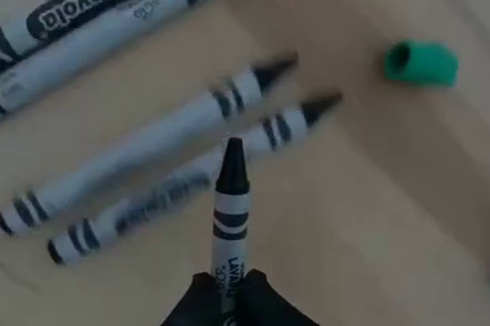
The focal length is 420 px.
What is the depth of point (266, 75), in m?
0.112
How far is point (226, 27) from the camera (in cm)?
11.1
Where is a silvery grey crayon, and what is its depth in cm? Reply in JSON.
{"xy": [225, 102], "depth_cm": 11.3}
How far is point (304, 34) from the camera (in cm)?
11.3
